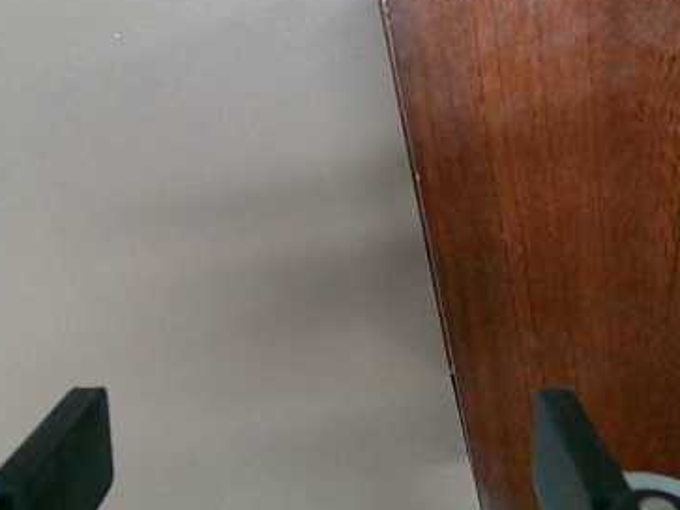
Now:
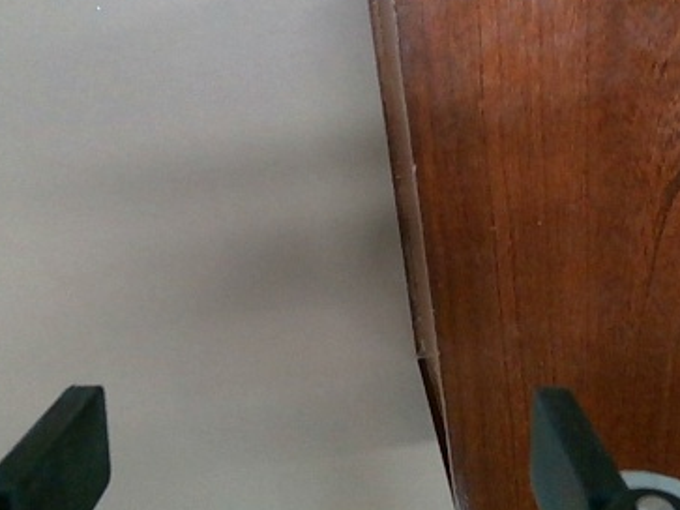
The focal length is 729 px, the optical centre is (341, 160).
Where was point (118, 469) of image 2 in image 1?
[158, 496]
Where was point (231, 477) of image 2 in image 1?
[268, 498]
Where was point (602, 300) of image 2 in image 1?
[623, 307]
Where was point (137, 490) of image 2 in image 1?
out of view
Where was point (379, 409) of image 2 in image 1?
[414, 426]
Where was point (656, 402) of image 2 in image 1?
out of view
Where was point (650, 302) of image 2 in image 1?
[675, 307]
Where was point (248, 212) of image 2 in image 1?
[272, 230]
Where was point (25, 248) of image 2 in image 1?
[57, 273]
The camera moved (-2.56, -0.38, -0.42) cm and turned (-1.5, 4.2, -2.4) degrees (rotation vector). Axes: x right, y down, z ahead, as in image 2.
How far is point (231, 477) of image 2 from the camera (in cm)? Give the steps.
Same point in image 1: (268, 498)
Lens distortion: small
With the camera's turn undone = (268, 498) rotated by (1.5, -4.2, 2.4) degrees = (201, 474)
Disparity in x = 201 − 231 = -30 px
Pixels from centre = 201 − 341 = -140 px
Depth = (focal length × move right − pixels from centre × move ahead) / disparity = (729 × (-2.56) − (-140) × (-0.42)) / (-30) = (-1866.24 − 58.8) / (-30) = -1925.04 / (-30) = 64.2 cm
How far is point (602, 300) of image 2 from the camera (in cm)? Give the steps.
Same point in image 1: (623, 307)
Lens distortion: small
With the camera's turn undone = (623, 307) rotated by (1.5, -4.2, 2.4) degrees = (556, 294)
Disparity in x = 556 − 602 = -46 px
Pixels from centre = 556 − 341 = 215 px
Depth = (focal length × move right − pixels from centre × move ahead) / disparity = (729 × (-2.56) − 215 × (-0.42)) / (-46) = (-1866.24 − (-90.3)) / (-46) = -1775.94 / (-46) = 38.6 cm
